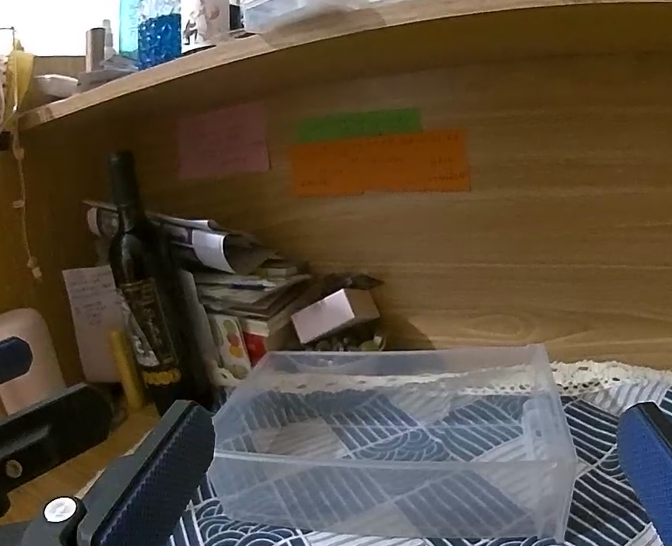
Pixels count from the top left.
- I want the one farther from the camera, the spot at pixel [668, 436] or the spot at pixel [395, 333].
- the spot at pixel [395, 333]
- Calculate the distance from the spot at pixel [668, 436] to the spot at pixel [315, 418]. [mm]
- 411 mm
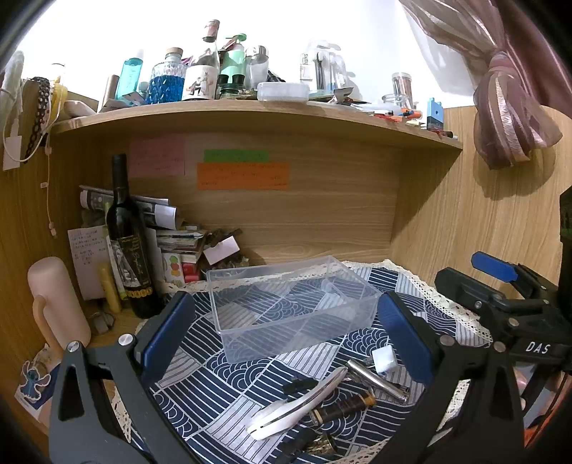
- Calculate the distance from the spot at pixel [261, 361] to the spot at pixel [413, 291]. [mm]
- 384 mm
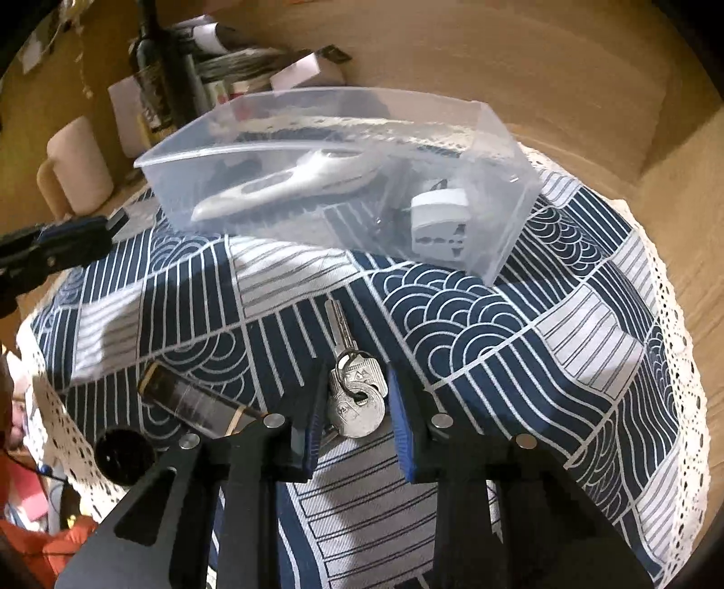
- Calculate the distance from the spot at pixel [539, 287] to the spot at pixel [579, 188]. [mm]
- 162 mm
